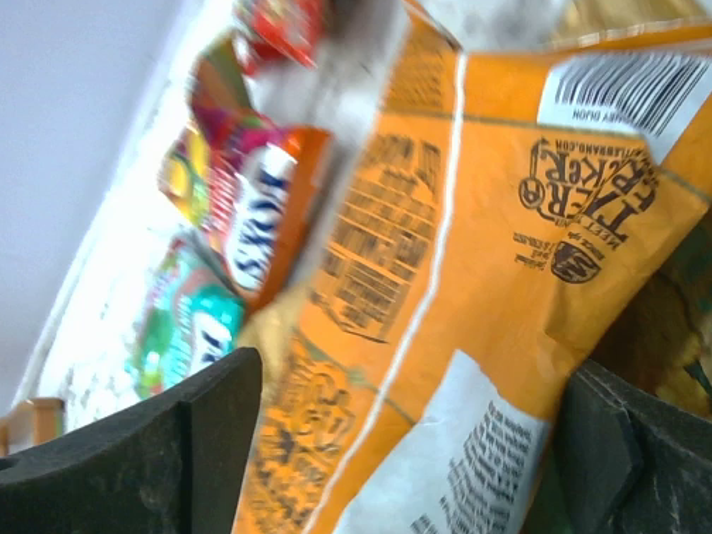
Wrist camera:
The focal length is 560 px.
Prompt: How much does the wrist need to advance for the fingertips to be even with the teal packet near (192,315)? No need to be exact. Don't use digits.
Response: Five inches

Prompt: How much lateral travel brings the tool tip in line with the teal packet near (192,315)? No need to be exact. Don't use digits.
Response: Left six inches

